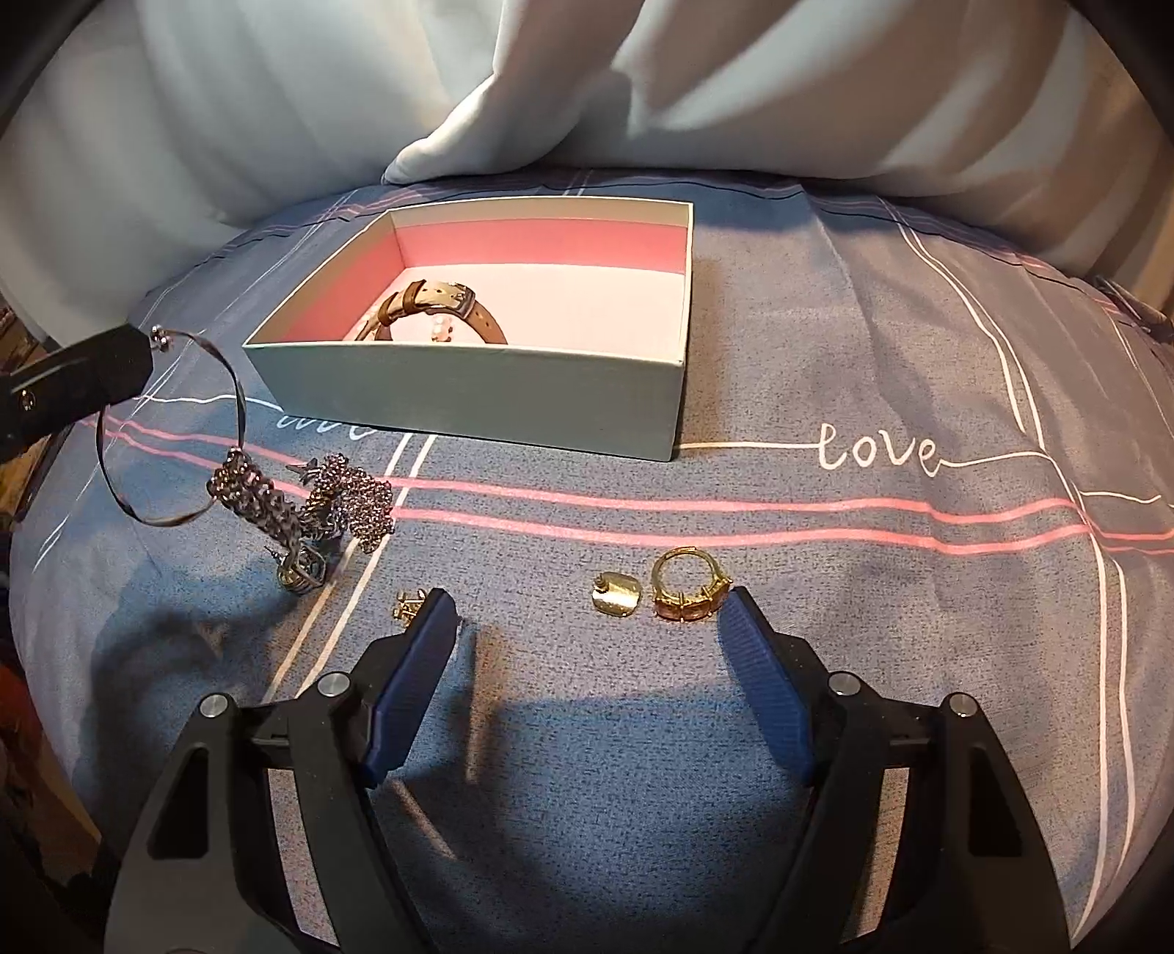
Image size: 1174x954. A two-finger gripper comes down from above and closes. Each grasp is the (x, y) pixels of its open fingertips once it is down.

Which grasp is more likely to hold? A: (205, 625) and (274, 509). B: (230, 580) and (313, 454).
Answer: B

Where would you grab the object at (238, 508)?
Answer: [[245, 564], [311, 481]]

